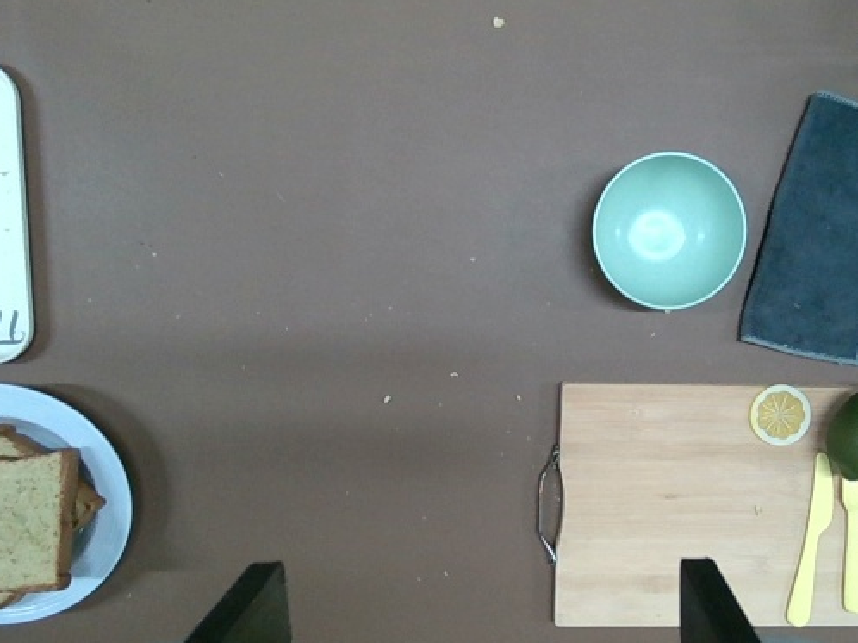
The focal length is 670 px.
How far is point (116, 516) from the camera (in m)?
0.591
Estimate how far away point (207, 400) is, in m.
0.617
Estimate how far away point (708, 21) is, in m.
0.606
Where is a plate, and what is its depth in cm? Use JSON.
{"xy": [40, 416], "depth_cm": 58.2}
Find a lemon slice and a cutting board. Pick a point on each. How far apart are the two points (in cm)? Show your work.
Lemon slice: pixel (779, 416), depth ≈ 62.8 cm
Cutting board: pixel (669, 473), depth ≈ 62.9 cm
Difference across the image ≈ 11.7 cm
Depth difference = 62.9 − 62.8 = 0.1 cm
Straight-line distance = √(difference across the image² + depth difference²) = √(11.7² + 0.1²) = 11.7 cm
